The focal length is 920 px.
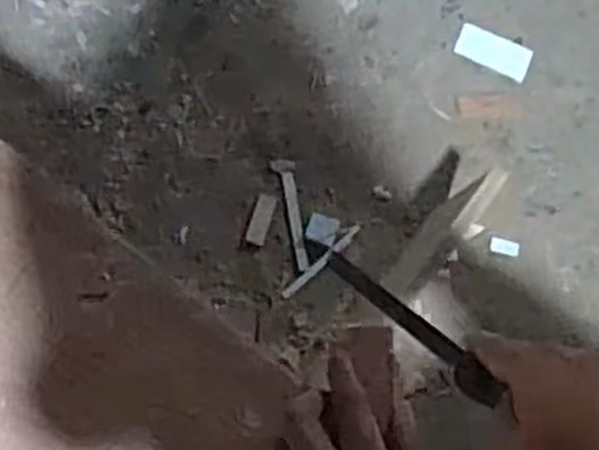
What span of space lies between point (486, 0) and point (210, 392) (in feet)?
3.17

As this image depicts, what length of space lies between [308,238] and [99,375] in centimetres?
76.6

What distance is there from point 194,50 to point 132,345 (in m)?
0.84

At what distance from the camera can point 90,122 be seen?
1.29m

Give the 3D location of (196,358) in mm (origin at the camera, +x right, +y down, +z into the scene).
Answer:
(-61, 79, 547)

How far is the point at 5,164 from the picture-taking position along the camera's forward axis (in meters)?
0.56

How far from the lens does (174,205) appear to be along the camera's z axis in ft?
4.23

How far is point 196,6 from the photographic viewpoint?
4.383ft

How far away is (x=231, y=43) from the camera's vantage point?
132.6 centimetres

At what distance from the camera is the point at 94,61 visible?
1.31 m

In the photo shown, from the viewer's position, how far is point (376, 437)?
508 millimetres

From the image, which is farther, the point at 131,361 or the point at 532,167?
the point at 532,167

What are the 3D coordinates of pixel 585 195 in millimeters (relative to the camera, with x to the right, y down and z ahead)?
(416, -42, 1327)

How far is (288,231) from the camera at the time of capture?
4.243 ft

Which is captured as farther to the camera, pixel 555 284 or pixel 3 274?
pixel 555 284

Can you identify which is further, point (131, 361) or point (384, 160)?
point (384, 160)

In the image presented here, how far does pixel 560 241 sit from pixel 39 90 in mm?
768

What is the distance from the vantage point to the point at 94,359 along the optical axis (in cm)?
54.6

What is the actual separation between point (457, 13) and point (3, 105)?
659 mm

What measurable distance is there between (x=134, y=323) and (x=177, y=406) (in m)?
0.06

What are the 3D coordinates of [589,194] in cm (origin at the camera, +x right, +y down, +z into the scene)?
(42.2, -4.4, 132.7)
